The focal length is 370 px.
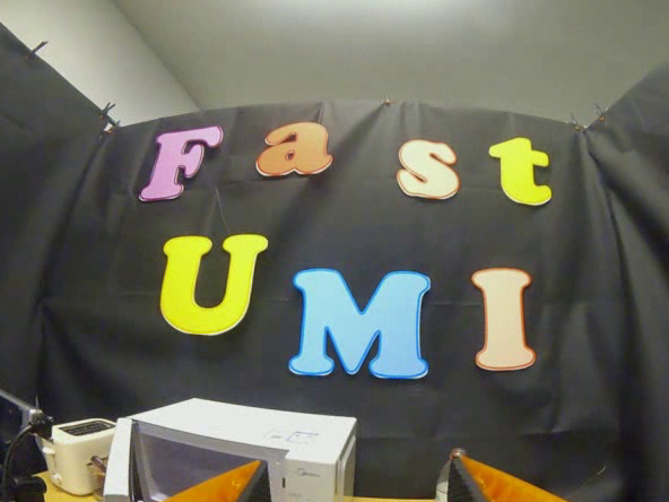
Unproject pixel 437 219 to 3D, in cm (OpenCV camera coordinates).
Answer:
(28.1, -10.3, 96.9)

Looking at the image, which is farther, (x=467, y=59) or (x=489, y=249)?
(x=467, y=59)

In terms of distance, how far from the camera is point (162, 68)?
2.171m

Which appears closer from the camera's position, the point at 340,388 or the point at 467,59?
the point at 340,388

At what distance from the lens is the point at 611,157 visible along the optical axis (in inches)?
34.61

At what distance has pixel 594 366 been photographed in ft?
2.385

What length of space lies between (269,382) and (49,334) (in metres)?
0.826

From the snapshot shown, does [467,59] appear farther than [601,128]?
Yes

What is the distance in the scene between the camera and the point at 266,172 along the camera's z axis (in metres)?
1.073

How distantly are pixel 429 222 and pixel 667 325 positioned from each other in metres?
0.715

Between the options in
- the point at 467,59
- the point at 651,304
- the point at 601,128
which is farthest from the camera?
the point at 467,59

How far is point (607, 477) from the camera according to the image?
56.7 cm

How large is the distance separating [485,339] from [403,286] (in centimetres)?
25.9

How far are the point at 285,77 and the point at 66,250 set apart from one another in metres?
2.012

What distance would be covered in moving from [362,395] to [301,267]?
401 millimetres

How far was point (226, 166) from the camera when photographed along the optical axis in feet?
3.584

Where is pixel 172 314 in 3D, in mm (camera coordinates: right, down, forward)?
(-451, 183, 918)

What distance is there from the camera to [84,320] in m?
0.934

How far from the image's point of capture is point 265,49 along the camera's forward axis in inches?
82.45

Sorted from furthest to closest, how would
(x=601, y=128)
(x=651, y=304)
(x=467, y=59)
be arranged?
(x=467, y=59), (x=601, y=128), (x=651, y=304)

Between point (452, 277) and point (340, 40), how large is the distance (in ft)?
6.708

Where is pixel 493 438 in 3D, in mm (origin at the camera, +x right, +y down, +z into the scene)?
(393, 507, 714)

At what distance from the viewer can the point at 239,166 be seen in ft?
3.571
